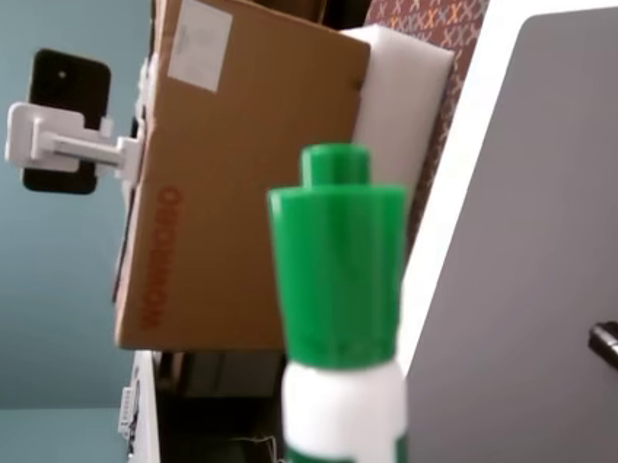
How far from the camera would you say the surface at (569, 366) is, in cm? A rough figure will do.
Approx. 26 centimeters.
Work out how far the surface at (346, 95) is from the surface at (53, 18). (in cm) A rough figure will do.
Approx. 187 centimeters.
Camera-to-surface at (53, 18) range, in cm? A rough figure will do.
Approx. 208 centimeters.
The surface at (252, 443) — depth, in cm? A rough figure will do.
Approx. 274 centimeters.
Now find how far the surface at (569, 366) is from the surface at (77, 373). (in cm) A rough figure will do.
Approx. 277 centimeters.
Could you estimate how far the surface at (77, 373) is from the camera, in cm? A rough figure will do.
Approx. 262 centimeters.
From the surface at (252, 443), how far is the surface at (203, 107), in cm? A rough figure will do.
Approx. 253 centimeters.
